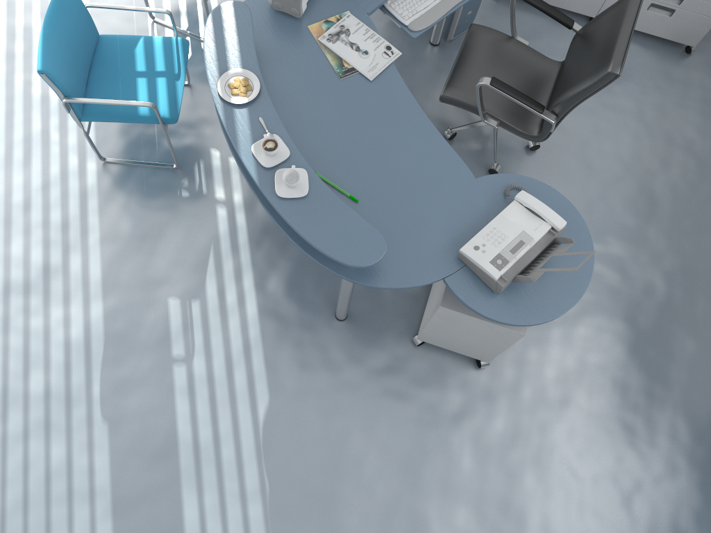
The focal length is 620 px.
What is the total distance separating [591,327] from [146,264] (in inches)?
86.7

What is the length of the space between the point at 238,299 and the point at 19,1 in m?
2.19

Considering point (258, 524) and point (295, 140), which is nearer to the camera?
point (295, 140)

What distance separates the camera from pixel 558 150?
340cm

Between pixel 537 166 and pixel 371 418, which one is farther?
pixel 537 166

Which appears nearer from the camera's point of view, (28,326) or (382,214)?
(382,214)

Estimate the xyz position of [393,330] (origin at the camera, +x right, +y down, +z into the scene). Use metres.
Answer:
(0.18, 0.31, 2.97)

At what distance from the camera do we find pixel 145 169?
317 cm

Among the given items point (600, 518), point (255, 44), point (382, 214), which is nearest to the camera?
point (382, 214)

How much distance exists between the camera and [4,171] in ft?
10.2

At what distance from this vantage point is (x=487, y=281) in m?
2.24

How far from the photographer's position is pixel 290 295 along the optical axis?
9.81 ft

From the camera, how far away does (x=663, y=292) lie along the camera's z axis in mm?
3147

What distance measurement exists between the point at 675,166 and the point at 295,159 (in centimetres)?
233

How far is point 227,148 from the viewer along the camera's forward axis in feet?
10.6

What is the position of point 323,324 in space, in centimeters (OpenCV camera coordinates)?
(-15, 28, 295)

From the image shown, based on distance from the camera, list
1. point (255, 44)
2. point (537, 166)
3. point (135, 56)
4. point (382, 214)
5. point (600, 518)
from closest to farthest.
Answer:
point (382, 214) → point (255, 44) → point (600, 518) → point (135, 56) → point (537, 166)

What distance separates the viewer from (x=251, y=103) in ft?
7.54

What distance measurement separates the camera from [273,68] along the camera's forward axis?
2.53 metres

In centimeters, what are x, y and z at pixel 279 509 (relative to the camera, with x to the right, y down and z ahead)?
(-33, 105, 265)

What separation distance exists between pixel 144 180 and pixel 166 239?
353 mm

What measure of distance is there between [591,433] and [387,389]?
3.19ft

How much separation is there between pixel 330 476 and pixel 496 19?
2.77m
